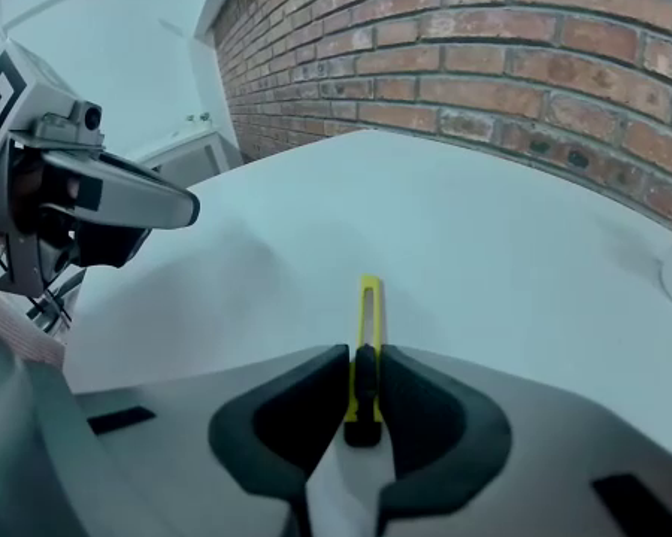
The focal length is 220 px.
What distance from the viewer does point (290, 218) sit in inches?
9.47

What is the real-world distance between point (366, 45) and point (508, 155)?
388mm

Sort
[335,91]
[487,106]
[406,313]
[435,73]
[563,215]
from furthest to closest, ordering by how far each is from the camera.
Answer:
[335,91]
[435,73]
[487,106]
[563,215]
[406,313]

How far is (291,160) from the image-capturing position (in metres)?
0.38

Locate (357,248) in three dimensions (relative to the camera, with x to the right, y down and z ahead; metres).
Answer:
(0.018, -0.017, 0.191)

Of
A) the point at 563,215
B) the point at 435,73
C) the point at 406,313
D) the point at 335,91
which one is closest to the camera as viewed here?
the point at 406,313

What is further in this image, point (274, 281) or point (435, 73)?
point (435, 73)

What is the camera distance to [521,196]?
0.662 ft

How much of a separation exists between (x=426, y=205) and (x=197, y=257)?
0.804 ft

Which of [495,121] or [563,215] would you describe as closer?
[563,215]

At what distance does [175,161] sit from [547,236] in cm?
192.7

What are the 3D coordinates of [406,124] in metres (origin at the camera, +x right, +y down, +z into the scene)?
(0.143, -0.302, 0.397)

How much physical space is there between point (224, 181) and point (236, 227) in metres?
0.16

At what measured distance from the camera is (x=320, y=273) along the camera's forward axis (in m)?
0.18

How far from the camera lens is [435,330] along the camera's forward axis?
12.7 cm

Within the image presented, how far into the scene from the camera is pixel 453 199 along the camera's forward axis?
0.720 feet

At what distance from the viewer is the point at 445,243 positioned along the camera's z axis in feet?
0.57

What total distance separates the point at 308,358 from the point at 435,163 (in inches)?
12.67

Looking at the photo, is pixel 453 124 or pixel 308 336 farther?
pixel 453 124

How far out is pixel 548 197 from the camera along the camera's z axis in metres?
0.19

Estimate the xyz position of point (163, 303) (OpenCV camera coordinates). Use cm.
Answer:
(-15.5, 3.4, 18.3)

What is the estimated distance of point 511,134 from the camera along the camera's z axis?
247 millimetres

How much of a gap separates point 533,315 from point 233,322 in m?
0.21
